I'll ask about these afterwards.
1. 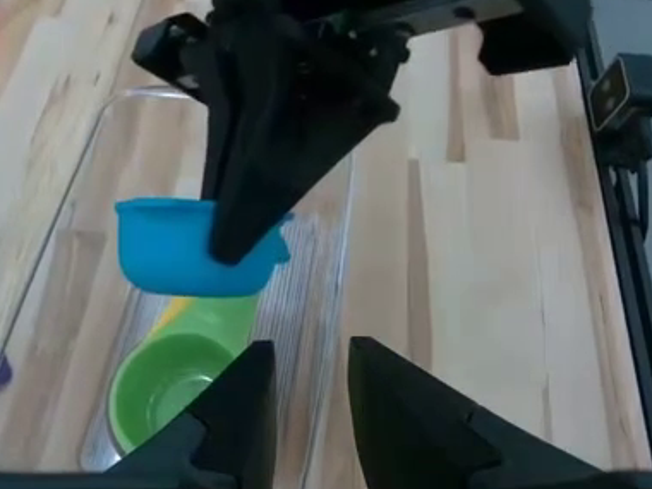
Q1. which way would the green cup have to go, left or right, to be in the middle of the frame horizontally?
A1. Right.

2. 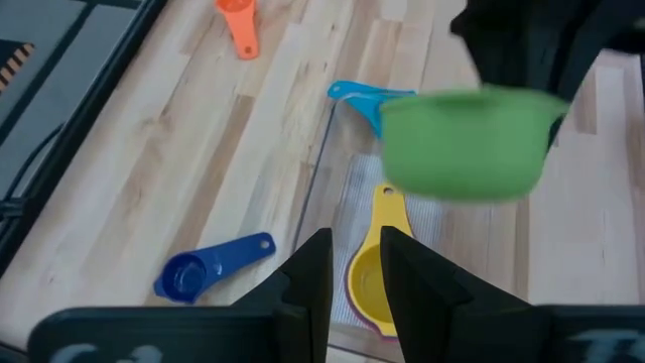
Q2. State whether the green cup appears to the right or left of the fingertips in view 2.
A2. Right.

